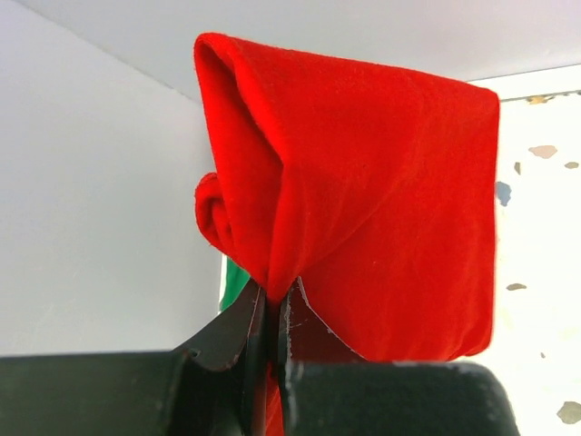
The point at (x=159, y=333) has a depth from the camera of 0.390 m.
From the lens, the point at (x=276, y=330) is about 0.091 m away.
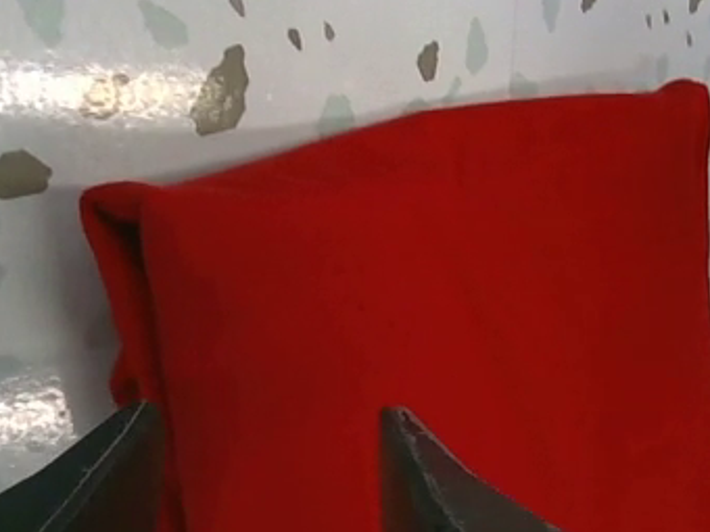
The point at (x=385, y=190) has a depth from the camera of 0.233 m.
From the lens, the point at (x=587, y=115) is about 0.292 m away.
